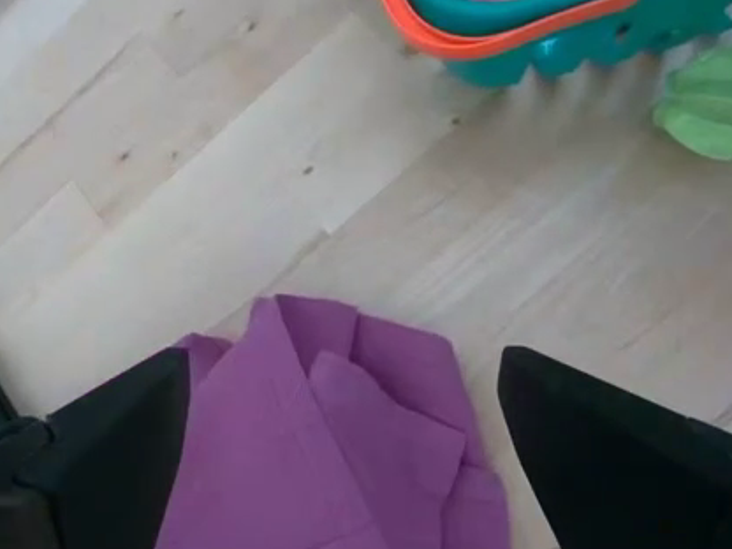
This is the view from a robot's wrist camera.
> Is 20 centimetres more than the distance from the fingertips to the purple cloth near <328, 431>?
Yes.
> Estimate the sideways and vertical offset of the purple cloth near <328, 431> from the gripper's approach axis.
Right by 0.2 centimetres, then down by 8.1 centimetres.
